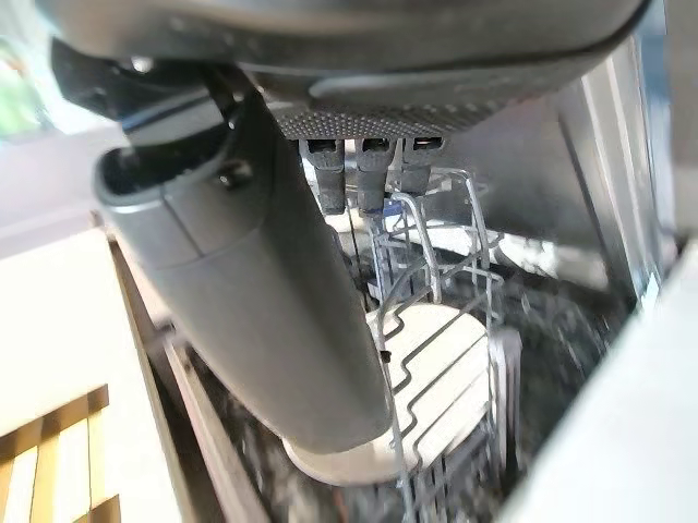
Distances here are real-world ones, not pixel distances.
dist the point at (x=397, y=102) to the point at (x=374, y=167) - 3 in
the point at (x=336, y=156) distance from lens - 5 in
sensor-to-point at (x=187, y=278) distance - 2 in
